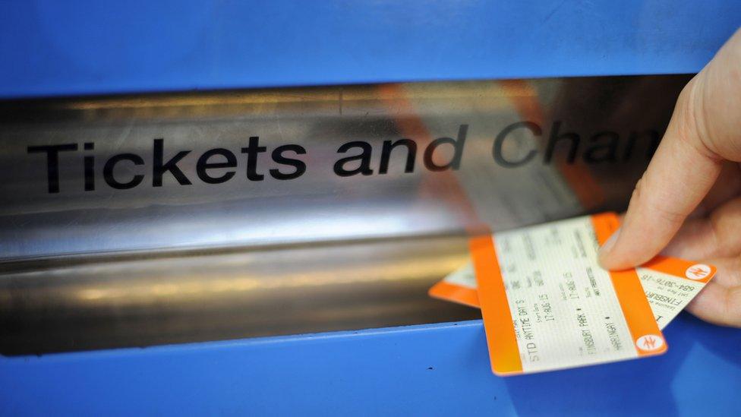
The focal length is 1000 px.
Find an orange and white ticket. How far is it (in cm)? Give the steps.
Pixel: (653, 276)
Edges: (430, 290), (714, 274)
Apparent span = √((714 - 430)² + (290 - 274)²) = 284 px
True span ≈ 9.2 cm
Distance = focal length · true span / apparent span = 1000 · 9.2 / 284 = 32.4 cm
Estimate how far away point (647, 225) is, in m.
0.31
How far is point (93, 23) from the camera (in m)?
0.28
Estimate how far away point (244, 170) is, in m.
0.32
